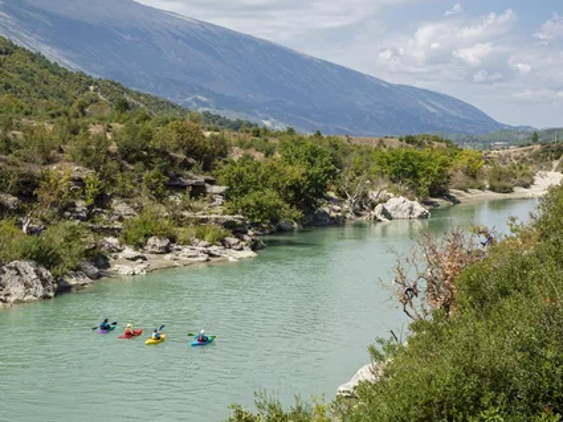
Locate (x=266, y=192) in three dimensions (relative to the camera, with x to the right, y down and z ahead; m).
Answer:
(-1.31, -1.62, 58.71)

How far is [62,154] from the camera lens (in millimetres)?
53939

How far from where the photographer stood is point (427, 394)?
10936 millimetres

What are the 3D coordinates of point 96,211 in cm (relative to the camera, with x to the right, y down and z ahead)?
(-1386, 0, 4919)

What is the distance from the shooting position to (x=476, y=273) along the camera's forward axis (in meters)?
18.3

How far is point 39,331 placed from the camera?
27.9 meters

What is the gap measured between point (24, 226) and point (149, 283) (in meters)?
9.34

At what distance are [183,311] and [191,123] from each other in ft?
128

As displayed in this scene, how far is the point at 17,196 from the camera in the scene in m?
46.0

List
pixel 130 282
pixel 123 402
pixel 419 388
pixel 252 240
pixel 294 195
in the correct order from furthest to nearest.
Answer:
pixel 294 195 > pixel 252 240 > pixel 130 282 > pixel 123 402 > pixel 419 388

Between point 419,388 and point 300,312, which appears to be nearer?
point 419,388

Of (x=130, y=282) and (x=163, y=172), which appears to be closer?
(x=130, y=282)

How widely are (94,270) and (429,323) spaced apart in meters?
26.4

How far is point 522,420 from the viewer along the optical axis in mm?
10213

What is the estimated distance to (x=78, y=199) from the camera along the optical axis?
4897cm

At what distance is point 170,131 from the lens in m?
63.5

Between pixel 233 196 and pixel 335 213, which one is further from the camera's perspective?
pixel 335 213

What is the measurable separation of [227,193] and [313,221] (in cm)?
1329

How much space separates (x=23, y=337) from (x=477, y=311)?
18783 millimetres

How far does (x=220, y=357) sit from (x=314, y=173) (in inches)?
1769

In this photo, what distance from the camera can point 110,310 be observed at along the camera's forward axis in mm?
31867

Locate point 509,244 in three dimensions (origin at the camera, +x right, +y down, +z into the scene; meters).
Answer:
(7.62, 1.12, 22.77)

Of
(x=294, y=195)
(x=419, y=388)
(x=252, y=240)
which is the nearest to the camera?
(x=419, y=388)
